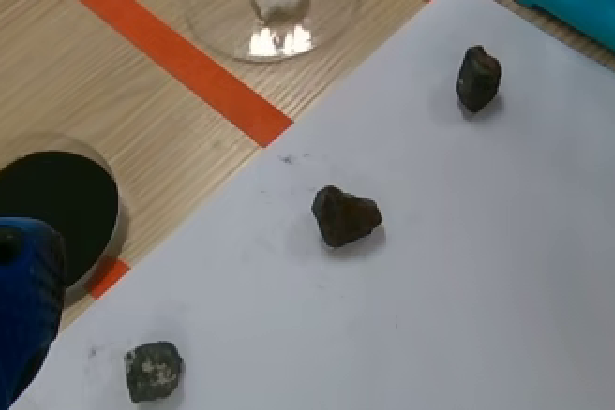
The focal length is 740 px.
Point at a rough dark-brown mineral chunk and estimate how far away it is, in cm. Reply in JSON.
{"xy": [347, 219], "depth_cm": 30.0}
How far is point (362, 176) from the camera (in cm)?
32.7
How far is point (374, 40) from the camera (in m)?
0.361
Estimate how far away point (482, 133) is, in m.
0.331
